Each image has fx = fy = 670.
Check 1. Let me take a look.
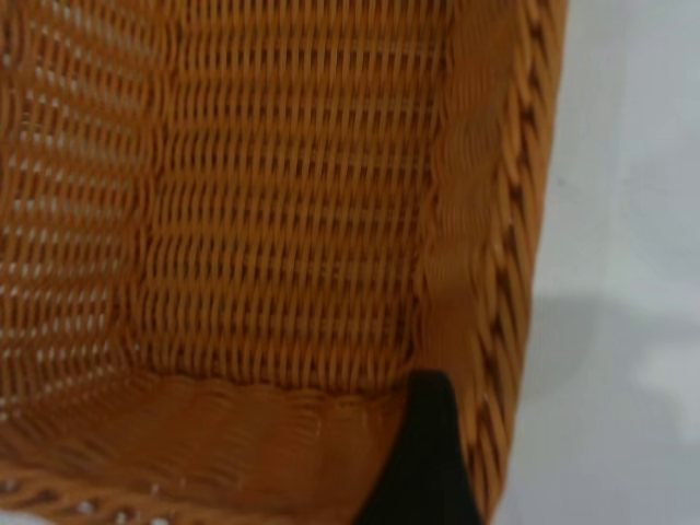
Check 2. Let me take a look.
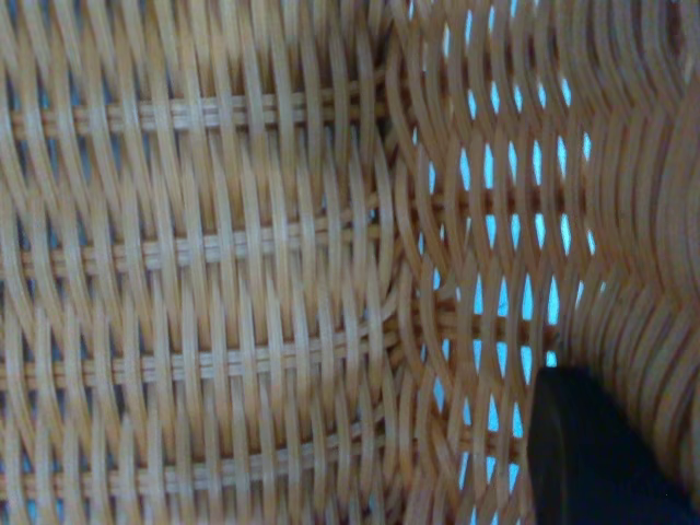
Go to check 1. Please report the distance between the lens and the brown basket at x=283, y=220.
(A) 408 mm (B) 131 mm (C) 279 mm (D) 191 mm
C

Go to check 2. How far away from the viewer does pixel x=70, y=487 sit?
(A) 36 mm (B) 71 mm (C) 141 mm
C

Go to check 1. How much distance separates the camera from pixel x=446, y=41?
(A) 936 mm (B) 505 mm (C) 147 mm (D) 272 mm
D

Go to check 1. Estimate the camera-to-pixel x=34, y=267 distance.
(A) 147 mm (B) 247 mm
B

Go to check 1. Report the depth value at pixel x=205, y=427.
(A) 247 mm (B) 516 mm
A

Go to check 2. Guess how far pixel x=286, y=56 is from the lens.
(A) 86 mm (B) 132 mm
B

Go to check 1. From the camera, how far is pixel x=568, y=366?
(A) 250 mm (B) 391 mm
A

